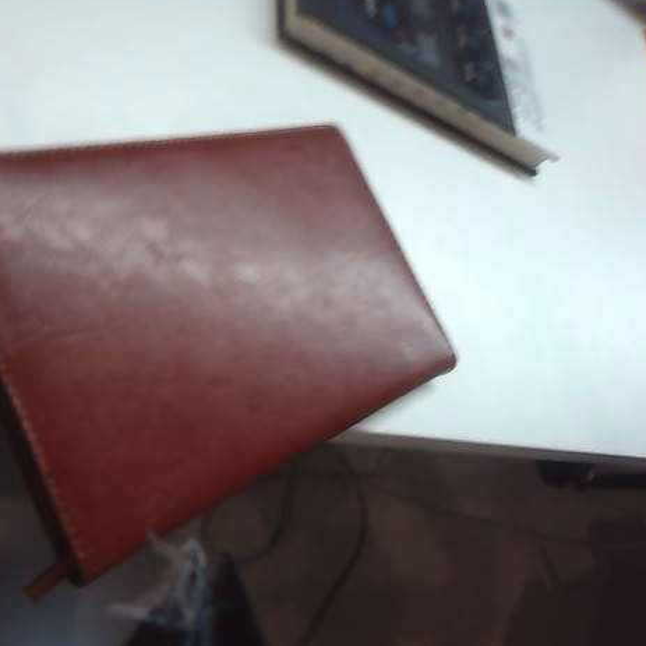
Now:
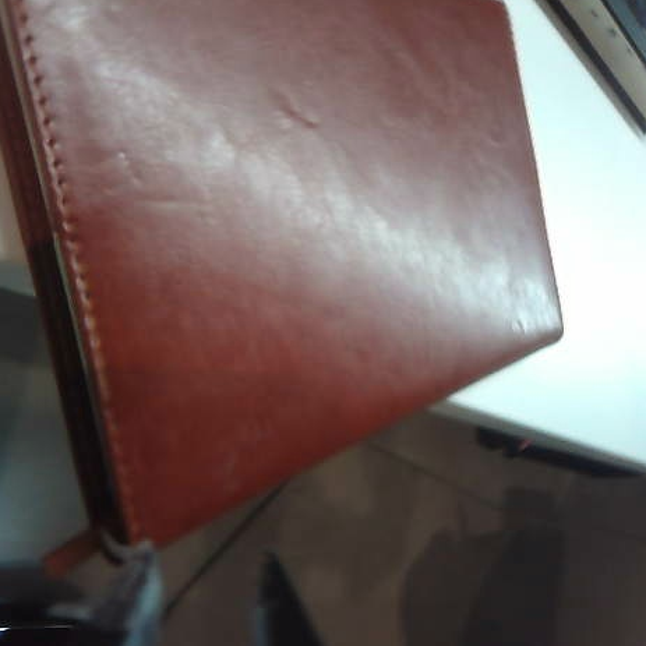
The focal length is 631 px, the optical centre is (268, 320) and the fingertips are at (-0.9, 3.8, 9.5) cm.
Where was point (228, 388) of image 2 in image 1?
[140, 450]
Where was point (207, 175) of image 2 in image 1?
[99, 311]
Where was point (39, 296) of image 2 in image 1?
[0, 417]
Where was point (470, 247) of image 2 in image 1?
[342, 310]
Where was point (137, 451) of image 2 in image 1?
[74, 502]
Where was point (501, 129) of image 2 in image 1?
[353, 218]
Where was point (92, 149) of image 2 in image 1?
[13, 314]
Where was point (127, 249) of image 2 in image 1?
[47, 371]
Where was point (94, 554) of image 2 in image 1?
[61, 580]
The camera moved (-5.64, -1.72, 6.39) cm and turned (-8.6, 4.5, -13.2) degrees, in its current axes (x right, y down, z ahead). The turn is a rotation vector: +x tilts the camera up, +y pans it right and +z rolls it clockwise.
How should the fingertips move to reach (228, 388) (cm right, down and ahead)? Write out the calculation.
Match in image 1: (140, 450)
Lens distortion: small
Without the rotation = (140, 450) rotated by (8.6, -4.5, 13.2) degrees = (74, 318)
Shift in x = 74 - 228 = -154 px
Pixels from centre = 74 - 268 = -194 px
Depth = (focal length × move right - pixels from centre × move ahead) / shift = (631 × (-5.64) - (-194) × 6.39) / (-154) = (-3558.84 - (-1239.66)) / (-154) = -2319.18 / (-154) = 15.1 cm
Right of the camera = (x - centre x) × depth / focal length = (228 - 268) × 15.1 / 631 = -1.0 cm
Down from the camera = (y - centre y) × depth / focal length = (388 - 320) × 15.1 / 631 = 1.6 cm
Offset = (right, down, depth) - fingertips = (-1.0, 1.6, 15.1) - (-0.9, 3.8, 9.5) = (-0.1, -2.2, 5.6) cm
Would the fingertips close on that exact spot? no
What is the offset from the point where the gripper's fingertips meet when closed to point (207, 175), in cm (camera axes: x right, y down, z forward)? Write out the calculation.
Match in image 1: (99, 311)
Lens distortion: small
Without the rotation = (99, 311) rotated by (8.6, -4.5, 13.2) degrees = (59, 169)
Shift in x = 59 - 207 = -148 px
Pixels from centre = 59 - 268 = -209 px
Depth = (focal length × move right - pixels from centre × move ahead) / shift = (631 × (-5.64) - (-209) × 6.39) / (-148) = (-3558.84 - (-1335.51)) / (-148) = -2223.33 / (-148) = 15.0 cm
Right of the camera = (x - centre x) × depth / focal length = (207 - 268) × 15.0 / 631 = -1.5 cm
Down from the camera = (y - centre y) × depth / focal length = (175 - 320) × 15.0 / 631 = -3.4 cm
Offset = (right, down, depth) - fingertips = (-1.5, -3.4, 15.0) - (-0.9, 3.8, 9.5) = (-0.6, -7.2, 5.5) cm
Would the fingertips close on that exact spot? no
